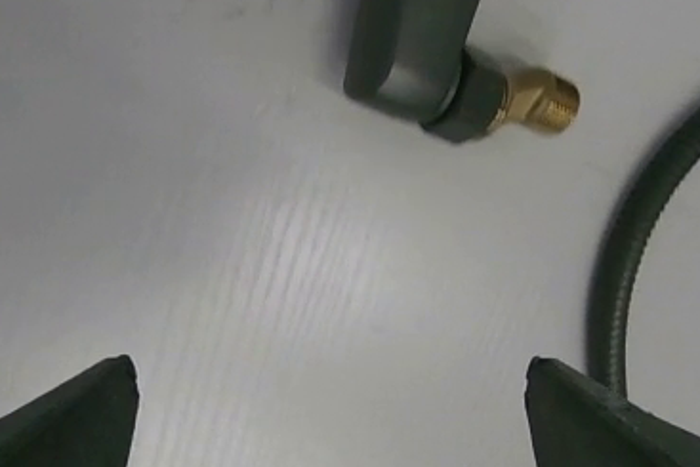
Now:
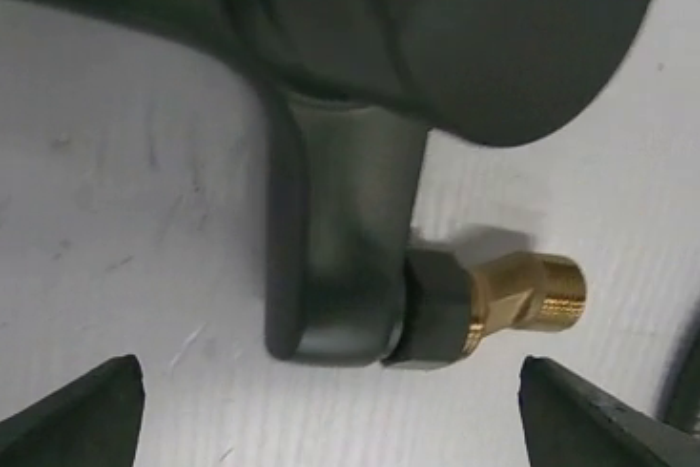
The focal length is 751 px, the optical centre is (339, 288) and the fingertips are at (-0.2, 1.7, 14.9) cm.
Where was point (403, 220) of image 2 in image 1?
[469, 11]
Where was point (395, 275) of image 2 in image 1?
[456, 54]
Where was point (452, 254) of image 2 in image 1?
[495, 58]
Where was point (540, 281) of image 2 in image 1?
[550, 85]
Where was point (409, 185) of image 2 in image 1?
out of view
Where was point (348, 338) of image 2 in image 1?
[412, 91]
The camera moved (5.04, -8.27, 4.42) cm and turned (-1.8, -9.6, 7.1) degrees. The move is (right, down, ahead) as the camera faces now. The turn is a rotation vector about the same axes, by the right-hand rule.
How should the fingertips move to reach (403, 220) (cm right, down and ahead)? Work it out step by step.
In image 1: (469, 11)
Lens distortion: small
With the camera's turn undone = (469, 11) rotated by (1.8, 9.6, -7.1) degrees = (567, -51)
Disparity in y = -51 - 220 = -271 px
Pixels from centre = -51 - 288 = -339 px
Depth = (focal length * move down - pixels from centre * move ahead) / disparity = (751 * (-8.27) - (-339) * 4.42) / (-271) = (-6210.77 - (-1498.38)) / (-271) = -4712.39 / (-271) = 17.4 cm
Right of the camera = (x - centre x) * depth / focal length = (403 - 339) * 17.4 / 751 = 1.5 cm
Down from the camera = (y - centre y) * depth / focal length = (220 - 288) * 17.4 / 751 = -1.6 cm
From the fingertips = (right, down, depth) - fingertips = (1.5, -1.6, 17.4) - (-0.2, 1.7, 14.9) = (1.7, -3.3, 2.5) cm
If I closed now, would that point be between the fingertips? no
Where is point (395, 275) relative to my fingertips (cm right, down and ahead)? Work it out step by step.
In image 1: (456, 54)
Lens distortion: small
With the camera's turn undone = (456, 54) rotated by (1.8, 9.6, -7.1) degrees = (558, -3)
Disparity in y = -3 - 275 = -278 px
Pixels from centre = -3 - 288 = -291 px
Depth = (focal length * move down - pixels from centre * move ahead) / disparity = (751 * (-8.27) - (-291) * 4.42) / (-278) = (-6210.77 - (-1286.22)) / (-278) = -4924.55 / (-278) = 17.7 cm
Right of the camera = (x - centre x) * depth / focal length = (395 - 339) * 17.7 / 751 = 1.3 cm
Down from the camera = (y - centre y) * depth / focal length = (275 - 288) * 17.7 / 751 = -0.3 cm
From the fingertips = (right, down, depth) - fingertips = (1.3, -0.3, 17.7) - (-0.2, 1.7, 14.9) = (1.5, -2.0, 2.8) cm
If I closed now, would that point be between the fingertips? no
